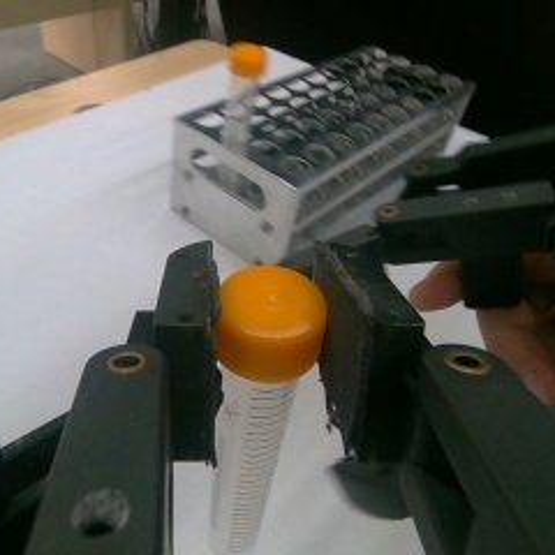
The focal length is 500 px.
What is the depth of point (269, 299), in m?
0.091
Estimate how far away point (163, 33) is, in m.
1.468
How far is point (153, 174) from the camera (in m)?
0.405
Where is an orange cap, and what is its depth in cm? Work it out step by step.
Location: (271, 317)
Opposite edges: (264, 382), (277, 267)
Span in pixels = √((277 - 264)² + (382 - 267)²) = 116 px
Actual span ≈ 2.2 cm
Depth = focal length · actual span / span in pixels = 500 · 2.2 / 116 = 9.5 cm
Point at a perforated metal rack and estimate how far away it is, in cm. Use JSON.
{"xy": [361, 114], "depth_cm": 34.8}
